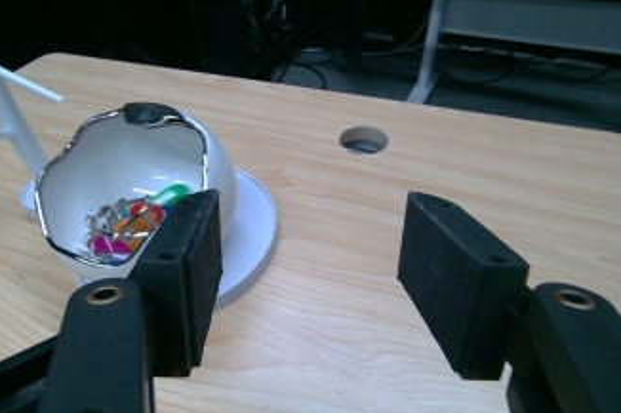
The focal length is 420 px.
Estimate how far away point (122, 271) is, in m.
0.248
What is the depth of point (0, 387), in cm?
6.2
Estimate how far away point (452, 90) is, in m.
1.701
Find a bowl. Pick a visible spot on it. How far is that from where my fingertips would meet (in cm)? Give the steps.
Where the fingertips would meet: at (310, 233), depth ≈ 11.2 cm
Bowl: at (141, 157), depth ≈ 33.7 cm
Forward = object depth - fingertip depth = 33.7 - 11.2 = 22.5 cm
Right of the fingertips ≈ -11.9 cm
Down from the fingertips ≈ -4.9 cm
Total distance = sqrt(forward^2 + right^2 + down^2) = sqrt(22.5^2 + (-11.9)^2 + (-4.9)^2) = 25.9 cm
